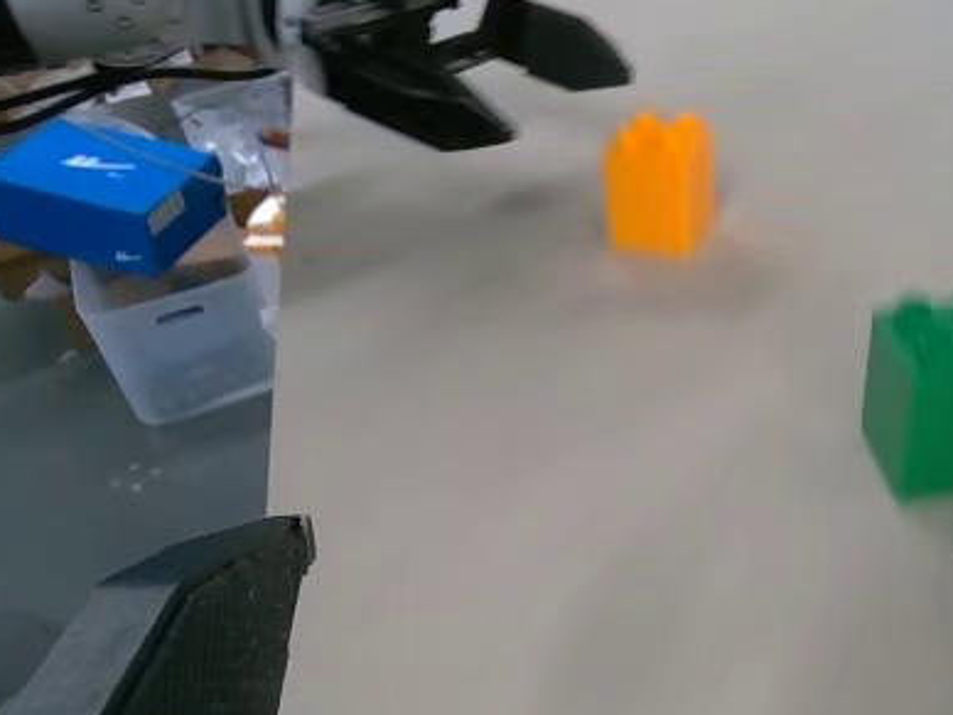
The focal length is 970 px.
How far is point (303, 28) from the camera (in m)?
0.359
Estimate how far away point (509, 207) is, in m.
0.399
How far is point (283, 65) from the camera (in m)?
0.381
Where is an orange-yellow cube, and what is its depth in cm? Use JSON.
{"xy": [661, 207], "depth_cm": 34.3}
